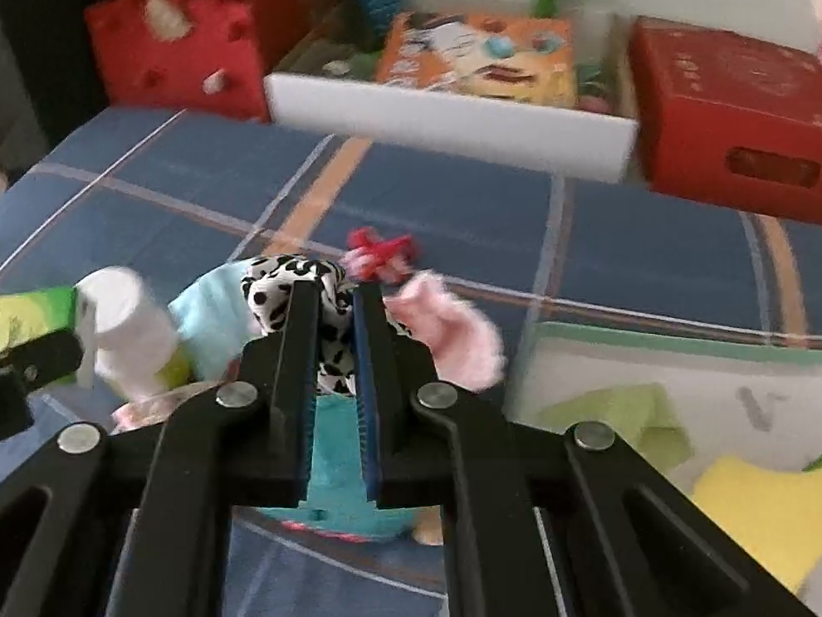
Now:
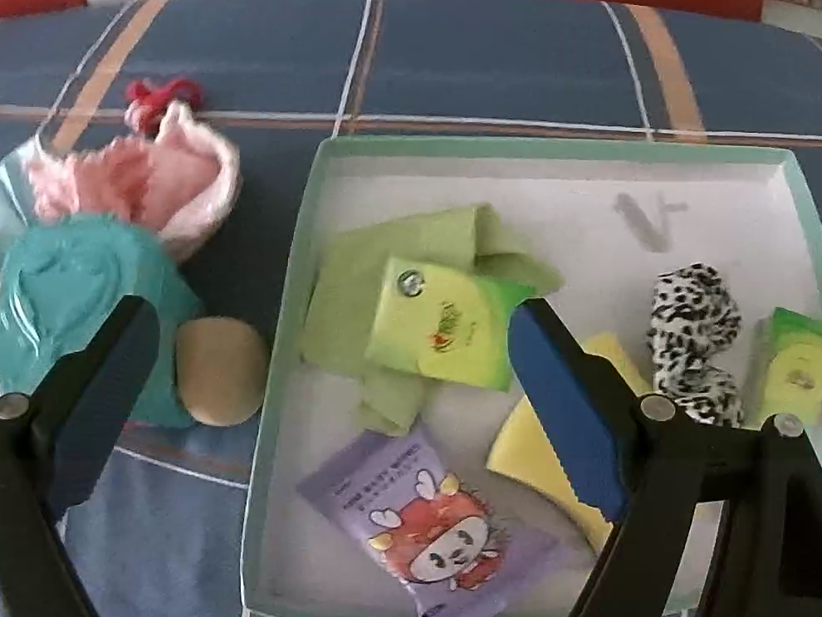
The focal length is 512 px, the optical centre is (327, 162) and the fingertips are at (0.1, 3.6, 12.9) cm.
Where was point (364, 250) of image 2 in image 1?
[560, 414]
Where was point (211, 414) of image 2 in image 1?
[430, 537]
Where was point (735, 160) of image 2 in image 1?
out of view
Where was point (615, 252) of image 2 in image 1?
[734, 430]
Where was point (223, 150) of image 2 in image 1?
[488, 325]
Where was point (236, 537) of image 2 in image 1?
out of view
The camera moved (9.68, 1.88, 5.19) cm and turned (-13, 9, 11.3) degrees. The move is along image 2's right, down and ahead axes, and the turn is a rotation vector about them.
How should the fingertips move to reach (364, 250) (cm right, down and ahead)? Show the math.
Same point in image 1: (560, 414)
Lens distortion: too large to triangulate
Depth by eye ≈ 24.9 cm
Right of the camera = (x - centre x) · depth / focal length = (364 - 327) · 24.9 / 512 = 1.8 cm
Down from the camera = (y - centre y) · depth / focal length = (250 - 162) · 24.9 / 512 = 4.3 cm
Offset = (right, down, depth) - fingertips = (1.8, 4.3, 24.9) - (0.1, 3.6, 12.9) = (1.7, 0.7, 12.0) cm
Between the fingers? no
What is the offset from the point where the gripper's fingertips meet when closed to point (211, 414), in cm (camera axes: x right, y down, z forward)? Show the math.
Same point in image 1: (430, 537)
Lens distortion: too large to triangulate
Depth by eye ≈ 19.3 cm
Right of the camera ≈ -4.9 cm
Down from the camera ≈ 10.6 cm
Offset = (right, down, depth) - fingertips = (-4.9, 10.6, 19.3) - (0.1, 3.6, 12.9) = (-5.0, 7.0, 6.4) cm
Between the fingers? no
